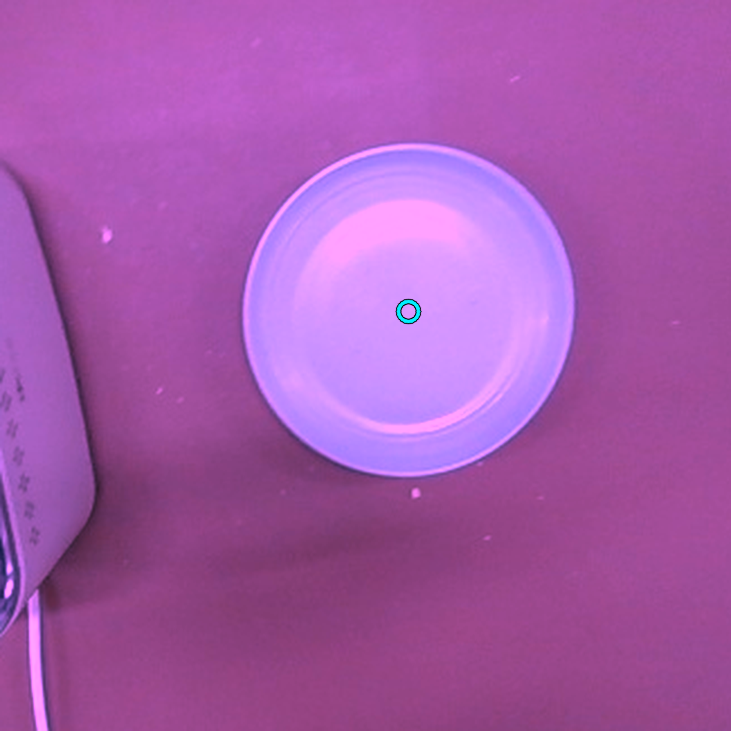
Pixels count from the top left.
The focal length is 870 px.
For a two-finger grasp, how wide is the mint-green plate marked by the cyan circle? 201 millimeters.
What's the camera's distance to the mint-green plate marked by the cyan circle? 543 millimeters.
